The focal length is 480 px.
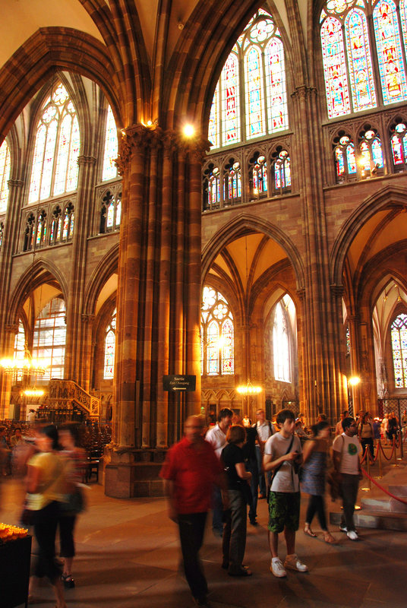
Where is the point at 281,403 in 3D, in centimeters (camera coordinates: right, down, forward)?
(480, 611, 2983)

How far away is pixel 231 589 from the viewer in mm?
3975

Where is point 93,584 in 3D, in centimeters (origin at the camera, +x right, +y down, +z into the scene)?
(-93, 237, 409)

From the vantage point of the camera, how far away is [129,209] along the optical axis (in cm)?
1038

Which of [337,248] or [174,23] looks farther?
[337,248]

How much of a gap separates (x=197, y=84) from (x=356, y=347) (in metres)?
16.9

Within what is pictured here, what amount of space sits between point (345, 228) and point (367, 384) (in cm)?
860

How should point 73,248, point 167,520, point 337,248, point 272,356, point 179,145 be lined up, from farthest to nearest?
point 272,356 → point 73,248 → point 337,248 → point 179,145 → point 167,520

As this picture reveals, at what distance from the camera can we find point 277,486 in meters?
4.39

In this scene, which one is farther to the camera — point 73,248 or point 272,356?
point 272,356

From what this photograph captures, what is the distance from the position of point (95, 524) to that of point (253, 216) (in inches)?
626

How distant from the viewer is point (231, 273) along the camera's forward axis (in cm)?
2577

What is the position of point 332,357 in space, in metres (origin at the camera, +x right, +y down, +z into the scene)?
(4.63, 1.93, 17.42)

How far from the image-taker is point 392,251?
76.3ft

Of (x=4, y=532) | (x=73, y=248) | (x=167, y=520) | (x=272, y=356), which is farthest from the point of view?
(x=272, y=356)

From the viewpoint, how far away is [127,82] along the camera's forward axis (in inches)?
430

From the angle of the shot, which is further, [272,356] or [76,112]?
[272,356]

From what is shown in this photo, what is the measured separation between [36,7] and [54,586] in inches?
549

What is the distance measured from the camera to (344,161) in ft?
63.6

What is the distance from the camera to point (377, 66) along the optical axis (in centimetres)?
1981

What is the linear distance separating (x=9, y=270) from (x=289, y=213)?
615 inches

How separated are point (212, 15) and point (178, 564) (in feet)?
36.2

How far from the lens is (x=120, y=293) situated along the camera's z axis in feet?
33.6
